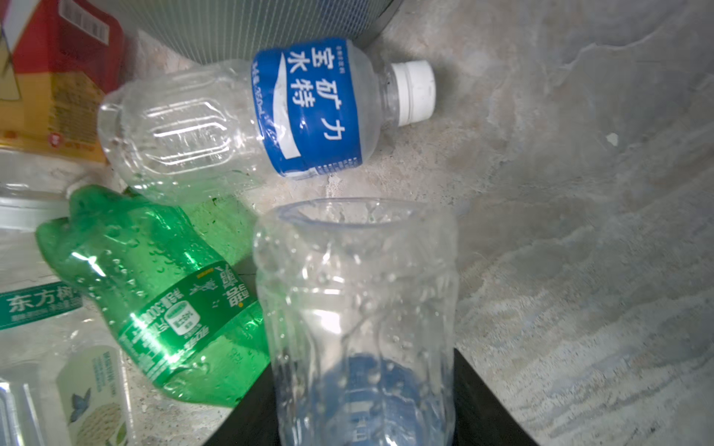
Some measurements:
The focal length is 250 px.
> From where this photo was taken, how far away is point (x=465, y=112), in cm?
It's about 17 cm away.
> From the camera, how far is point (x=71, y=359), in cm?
I'd estimate 15 cm.
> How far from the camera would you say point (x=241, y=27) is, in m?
0.12 m.
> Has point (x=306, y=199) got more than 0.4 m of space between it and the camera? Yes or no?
no
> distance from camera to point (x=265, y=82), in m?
Depth: 0.11 m.
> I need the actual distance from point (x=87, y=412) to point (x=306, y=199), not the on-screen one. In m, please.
I'd say 0.18 m.
